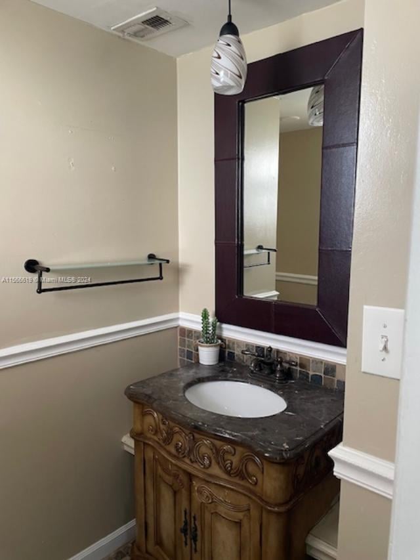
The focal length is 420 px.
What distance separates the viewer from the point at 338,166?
147 centimetres

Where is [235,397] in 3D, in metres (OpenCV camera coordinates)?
(0.11, 0.48, 1.71)

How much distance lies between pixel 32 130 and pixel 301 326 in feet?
3.99

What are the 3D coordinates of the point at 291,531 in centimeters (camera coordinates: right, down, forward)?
(24, 74, 124)

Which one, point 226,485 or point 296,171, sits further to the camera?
point 296,171

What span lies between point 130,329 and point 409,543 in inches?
64.1

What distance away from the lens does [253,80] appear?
1.67 m

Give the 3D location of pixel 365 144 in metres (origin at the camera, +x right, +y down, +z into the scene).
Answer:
(0.28, -0.24, 0.75)

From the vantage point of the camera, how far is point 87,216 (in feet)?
5.52

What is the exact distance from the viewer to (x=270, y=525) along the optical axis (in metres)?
1.21

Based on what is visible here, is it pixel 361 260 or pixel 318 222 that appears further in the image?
pixel 318 222

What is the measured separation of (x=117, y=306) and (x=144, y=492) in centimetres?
75

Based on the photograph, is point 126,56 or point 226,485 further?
point 126,56

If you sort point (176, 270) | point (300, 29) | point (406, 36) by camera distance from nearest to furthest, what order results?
point (406, 36) → point (300, 29) → point (176, 270)

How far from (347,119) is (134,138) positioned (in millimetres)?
881

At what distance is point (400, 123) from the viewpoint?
702 millimetres

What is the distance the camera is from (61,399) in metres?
1.67

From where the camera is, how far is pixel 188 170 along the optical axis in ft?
6.46

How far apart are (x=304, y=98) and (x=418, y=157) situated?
1.38 m

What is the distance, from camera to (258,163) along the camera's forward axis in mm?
1760

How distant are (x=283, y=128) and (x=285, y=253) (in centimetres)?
49

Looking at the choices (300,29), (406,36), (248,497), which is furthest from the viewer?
(300,29)

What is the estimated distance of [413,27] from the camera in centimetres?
67
